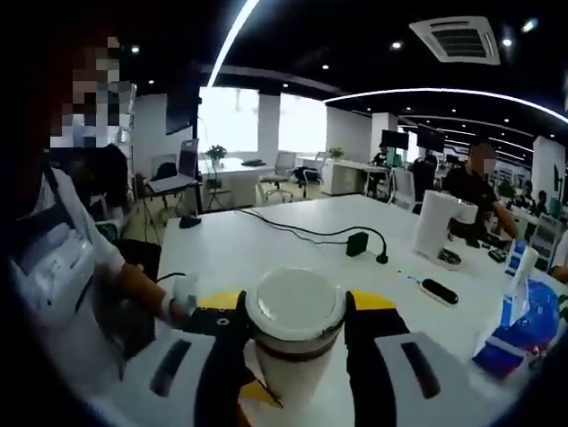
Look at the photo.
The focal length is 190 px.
Input: So how far away from us is the spot at pixel (260, 154) in this picture?
Output: It's about 5.03 m away.
Input: So how far away from us is the spot at pixel (340, 235) in this picture?
Output: It's about 0.67 m away.
Input: So how far away from us is the spot at pixel (285, 331) in this picture?
Output: It's about 0.08 m away.
Input: So how far away from us is the spot at pixel (168, 210) in this picture?
Output: It's about 2.77 m away.
